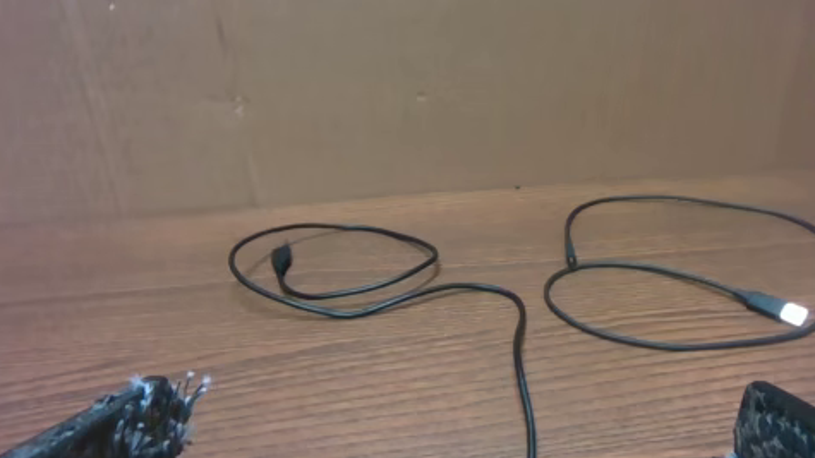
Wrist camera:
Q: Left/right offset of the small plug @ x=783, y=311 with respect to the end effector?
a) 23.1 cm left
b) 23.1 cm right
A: b
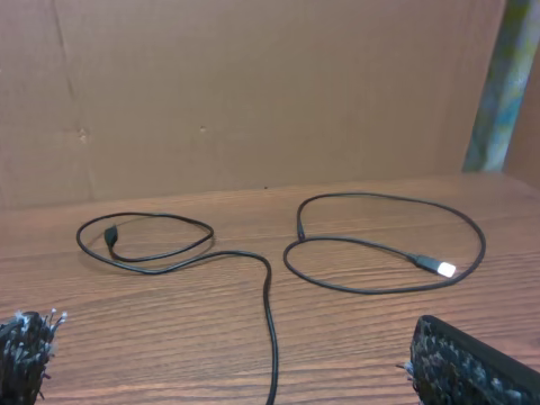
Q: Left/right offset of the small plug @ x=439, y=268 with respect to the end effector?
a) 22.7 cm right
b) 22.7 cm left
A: a
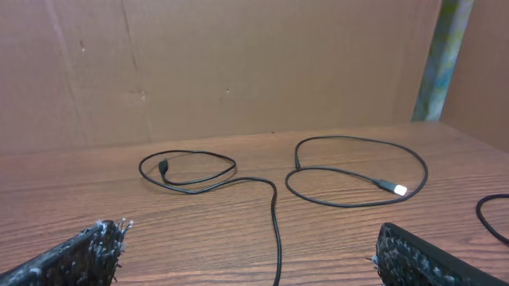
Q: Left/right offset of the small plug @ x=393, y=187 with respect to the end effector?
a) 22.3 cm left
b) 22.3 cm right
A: b
